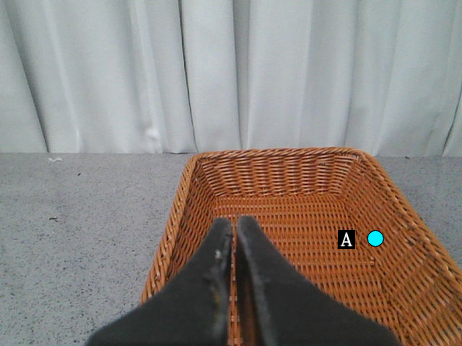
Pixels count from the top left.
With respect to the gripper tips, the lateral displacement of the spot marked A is 6.1in right.
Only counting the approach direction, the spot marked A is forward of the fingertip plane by 8.8in.
